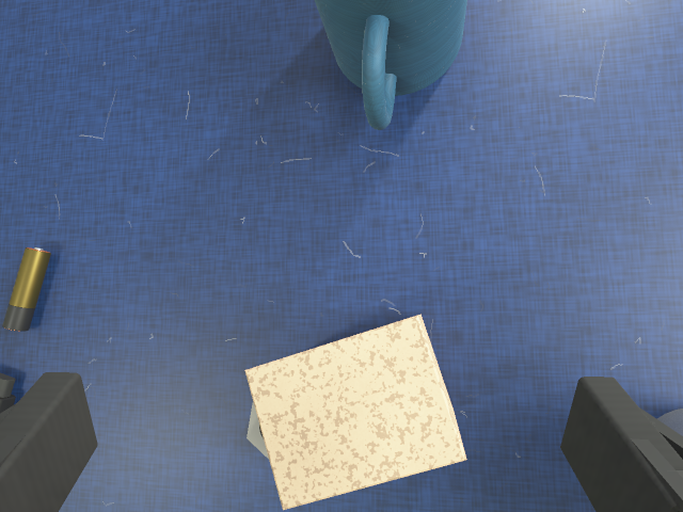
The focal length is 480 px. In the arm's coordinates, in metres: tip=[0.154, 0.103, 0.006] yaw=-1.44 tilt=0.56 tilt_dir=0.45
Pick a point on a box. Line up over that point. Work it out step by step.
Box: pixel (355, 413)
Where the gripper would land: (371, 370)
Offset right in the image: about -0.005 m
Offset up in the image: about -0.015 m
Image right, in the arm's axes = (cos(yaw), sin(yaw)) = (cos(-1.44), sin(-1.44)) = (0.130, -0.991)
Image up, in the arm's axes = (-sin(yaw), cos(yaw)) = (0.991, 0.130)
Move = offset right * image right + offset up * image up = -0.005 * (0.130, -0.991) + (-0.015) * (0.991, 0.130) = (-0.016, 0.003) m
Goal = tip + move = (0.154, 0.103) + (-0.016, 0.003) = (0.138, 0.106) m
Length of the move = sqrt((-0.016)^2 + 0.003^2) = 0.016 m
Lined up before moving (within 0.02 m)? 0.016 < 0.02, so yes
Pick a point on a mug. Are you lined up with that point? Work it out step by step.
Mug: pixel (409, 46)
Where the gripper would land: (371, 370)
Offset right in the image: about 0.014 m
Offset up in the image: about 0.146 m
Image right, in the arm's axes = (cos(yaw), sin(yaw)) = (cos(-1.44), sin(-1.44)) = (0.130, -0.991)
Image up, in the arm's axes = (-sin(yaw), cos(yaw)) = (0.991, 0.130)
Move = offset right * image right + offset up * image up = 0.014 * (0.130, -0.991) + 0.146 * (0.991, 0.130) = (0.147, 0.005) m
Goal = tip + move = (0.154, 0.103) + (0.147, 0.005) = (0.301, 0.108) m
Length of the move = sqrt(0.147^2 + 0.005^2) = 0.147 m
Lined up (within 0.02 m)? 0.147 >= 0.02, so no
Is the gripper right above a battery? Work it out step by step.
Battery: pixel (27, 289)
Where the gripper would land: (371, 370)
Offset right in the image: about -0.218 m
Offset up in the image: about 0.034 m
Image right, in the arm's axes = (cos(yaw), sin(yaw)) = (cos(-1.44), sin(-1.44)) = (0.130, -0.991)
Image up, in the arm's axes = (-sin(yaw), cos(yaw)) = (0.991, 0.130)
Move = offset right * image right + offset up * image up = -0.218 * (0.130, -0.991) + 0.034 * (0.991, 0.130) = (0.005, 0.220) m
Goal = tip + move = (0.154, 0.103) + (0.005, 0.220) = (0.159, 0.323) m
Length of the move = sqrt(0.005^2 + 0.220^2) = 0.220 m
Lined up (within 0.02 m)? 0.220 >= 0.02, so no
